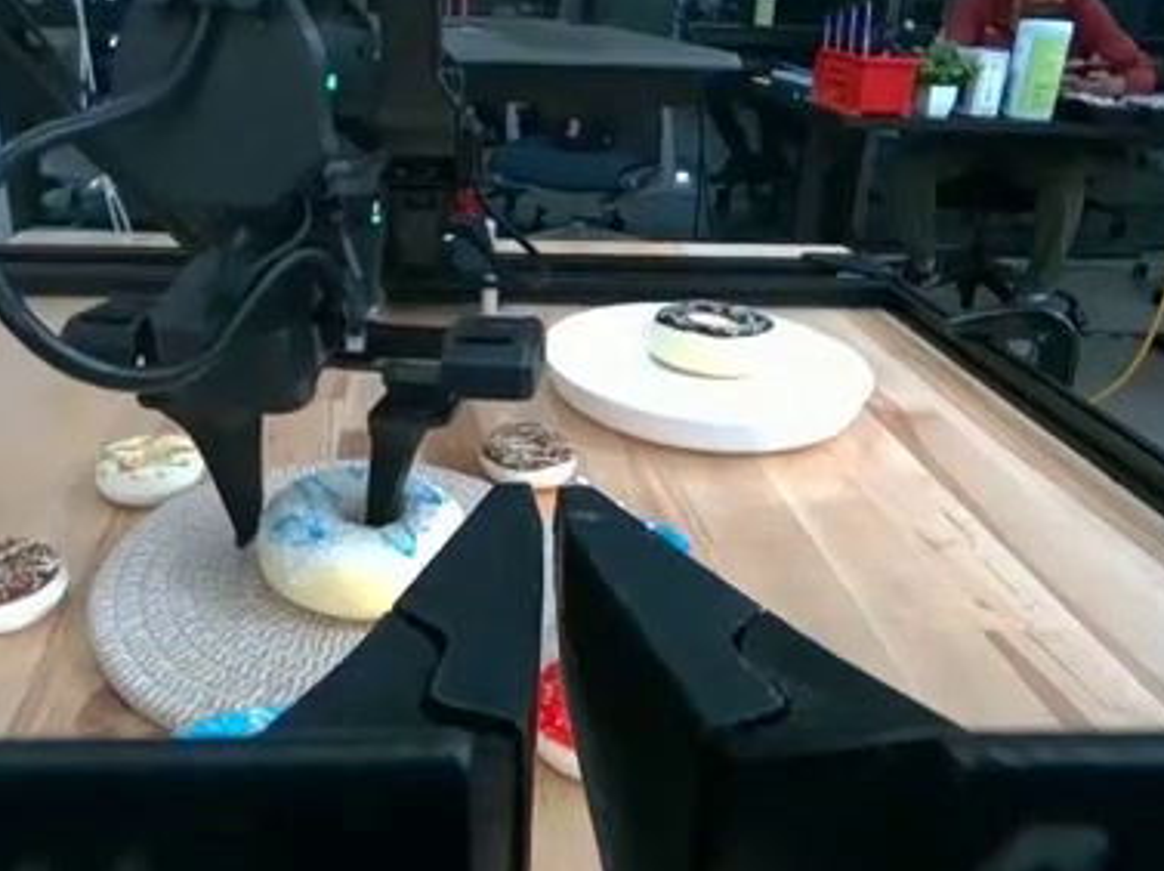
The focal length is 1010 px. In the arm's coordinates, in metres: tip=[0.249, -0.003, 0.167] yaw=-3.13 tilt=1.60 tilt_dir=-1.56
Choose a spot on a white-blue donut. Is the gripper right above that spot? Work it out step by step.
White-blue donut: at (341, 566)
Going straight down, the gripper lands: below the image
Error right in the image ~ -0.052 m
Error up in the image ~ 0.229 m
Image right, in the arm's axes = (cos(yaw), sin(yaw)) = (cos(-3.13), sin(-3.13)) = (-1.000, -0.012)
Image up, in the arm's axes = (-sin(yaw), cos(yaw)) = (0.012, -1.000)
Move = error right * image right + error up * image up = -0.052 * (-1.000, -0.012) + 0.229 * (0.012, -1.000) = (0.055, -0.228) m
New position = tip + move = (0.249, -0.003) + (0.055, -0.228) = (0.304, -0.231) m
Distance to move = sqrt(0.055**2 + (-0.228)**2) = 0.235 m
Lined up (within 0.02 m)? 0.235 >= 0.02, so no
